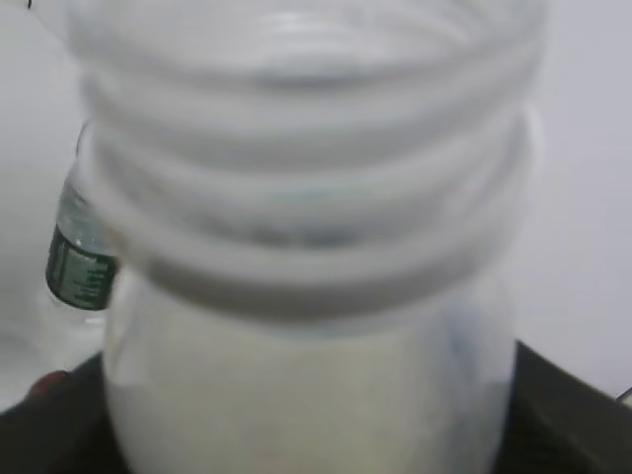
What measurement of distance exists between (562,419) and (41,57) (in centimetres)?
61.3

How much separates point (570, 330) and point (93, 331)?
0.326m

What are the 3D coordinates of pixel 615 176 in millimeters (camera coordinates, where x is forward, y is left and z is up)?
(306, -186, 27)

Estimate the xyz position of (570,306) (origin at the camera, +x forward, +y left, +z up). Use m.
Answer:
(0.333, -0.172, -0.060)

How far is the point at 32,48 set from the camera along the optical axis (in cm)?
54.2

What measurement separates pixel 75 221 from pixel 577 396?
0.276 m

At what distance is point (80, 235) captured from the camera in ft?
0.937

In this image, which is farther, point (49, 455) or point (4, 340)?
point (4, 340)

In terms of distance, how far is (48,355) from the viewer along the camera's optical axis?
0.307m

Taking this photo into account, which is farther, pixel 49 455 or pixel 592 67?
pixel 592 67

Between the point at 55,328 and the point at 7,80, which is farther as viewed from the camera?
the point at 7,80

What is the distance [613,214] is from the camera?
1.015ft

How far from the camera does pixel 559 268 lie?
33.2 cm

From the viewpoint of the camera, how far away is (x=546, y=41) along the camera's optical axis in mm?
319

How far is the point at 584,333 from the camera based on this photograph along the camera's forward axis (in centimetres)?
33.2

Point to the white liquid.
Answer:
[306,374]

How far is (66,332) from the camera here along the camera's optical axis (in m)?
0.324

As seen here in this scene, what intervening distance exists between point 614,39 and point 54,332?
40.7 centimetres
